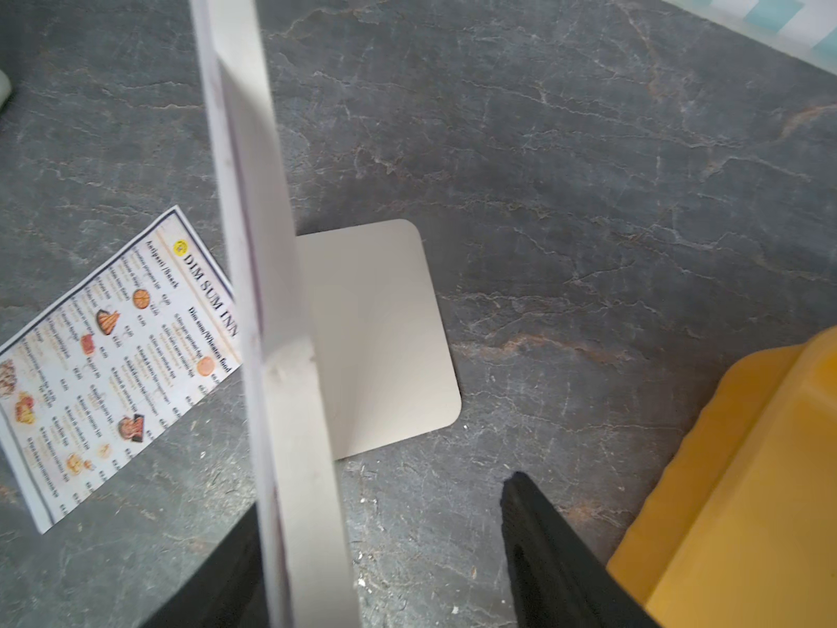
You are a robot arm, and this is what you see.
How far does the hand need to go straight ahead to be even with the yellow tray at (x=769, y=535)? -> 8cm.
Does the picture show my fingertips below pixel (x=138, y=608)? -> No.
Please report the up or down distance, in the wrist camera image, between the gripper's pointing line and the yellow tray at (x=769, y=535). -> 14cm down.
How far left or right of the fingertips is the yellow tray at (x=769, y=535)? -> 24cm right.
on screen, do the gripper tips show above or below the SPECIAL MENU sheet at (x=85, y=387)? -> Below.
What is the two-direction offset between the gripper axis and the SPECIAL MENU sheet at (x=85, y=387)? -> 25cm left / 9cm down.
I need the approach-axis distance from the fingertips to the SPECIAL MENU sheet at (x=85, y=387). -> 16cm.
